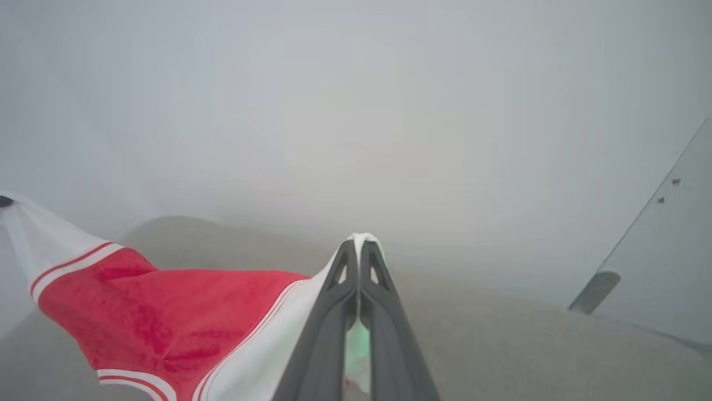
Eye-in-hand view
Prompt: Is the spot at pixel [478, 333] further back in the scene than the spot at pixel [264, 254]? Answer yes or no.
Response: no

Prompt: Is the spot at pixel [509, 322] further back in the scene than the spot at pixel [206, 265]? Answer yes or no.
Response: no

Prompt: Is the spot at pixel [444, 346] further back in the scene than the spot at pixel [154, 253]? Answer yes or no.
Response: no

